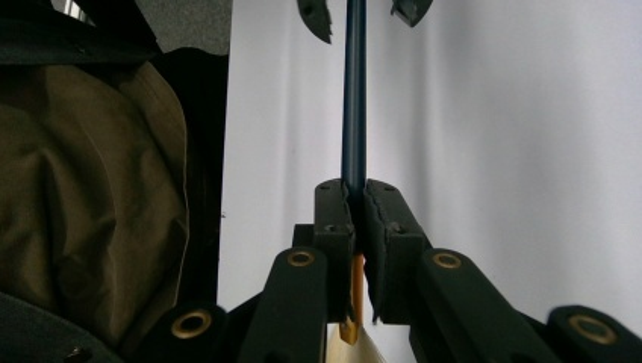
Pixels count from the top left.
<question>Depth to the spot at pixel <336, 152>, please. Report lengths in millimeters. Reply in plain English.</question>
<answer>The camera is separated from the spot at pixel <336, 152> by 201 mm.</answer>
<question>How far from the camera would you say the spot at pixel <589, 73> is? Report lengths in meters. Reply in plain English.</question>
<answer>The estimated depth of the spot at pixel <589, 73> from the camera is 0.190 m.</answer>
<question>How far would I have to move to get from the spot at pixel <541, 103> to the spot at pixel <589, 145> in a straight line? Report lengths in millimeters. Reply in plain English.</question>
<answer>distance from the spot at pixel <541, 103> to the spot at pixel <589, 145> is roughly 34 mm</answer>
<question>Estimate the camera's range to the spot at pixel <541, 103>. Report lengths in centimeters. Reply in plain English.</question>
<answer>The camera sees the spot at pixel <541, 103> at a depth of 19.0 cm.</answer>
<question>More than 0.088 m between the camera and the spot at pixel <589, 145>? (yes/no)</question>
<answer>yes</answer>
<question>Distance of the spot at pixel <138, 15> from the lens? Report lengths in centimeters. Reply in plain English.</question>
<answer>From the lens, the spot at pixel <138, 15> is about 39.6 cm away.</answer>
